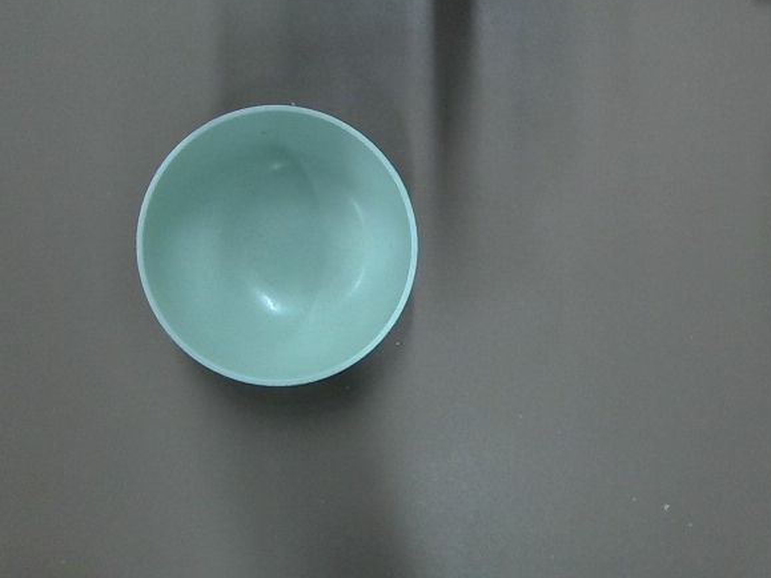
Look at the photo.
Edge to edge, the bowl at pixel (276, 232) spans 13.4 centimeters.
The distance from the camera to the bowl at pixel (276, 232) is 35.1 centimeters.
